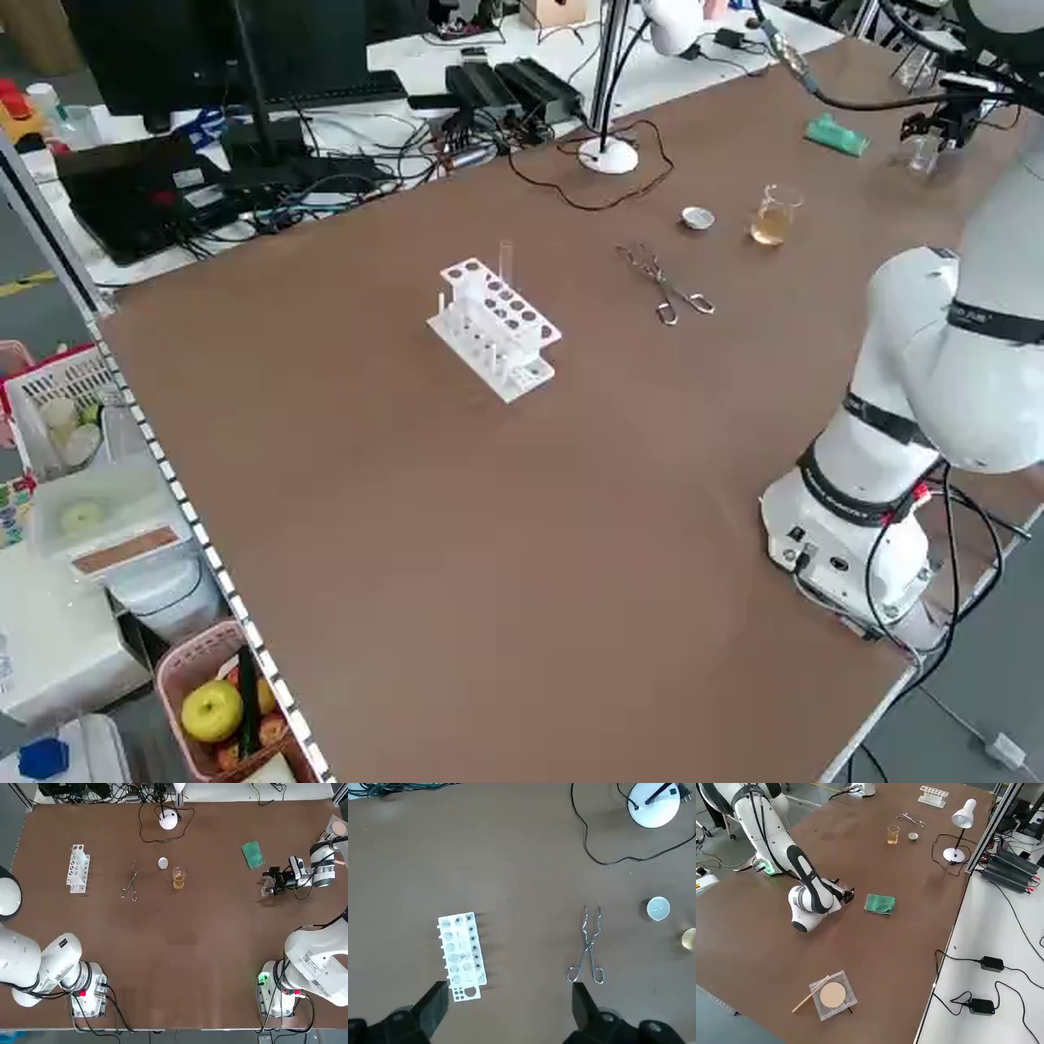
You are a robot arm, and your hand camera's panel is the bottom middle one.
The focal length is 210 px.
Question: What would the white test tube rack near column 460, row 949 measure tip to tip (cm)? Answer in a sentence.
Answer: Based on the photo, the length of the white test tube rack near column 460, row 949 is estimated at 22.2 cm.

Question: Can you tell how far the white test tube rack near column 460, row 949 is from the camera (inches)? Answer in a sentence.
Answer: The distance between the lens and the white test tube rack near column 460, row 949 is 21.2 in.

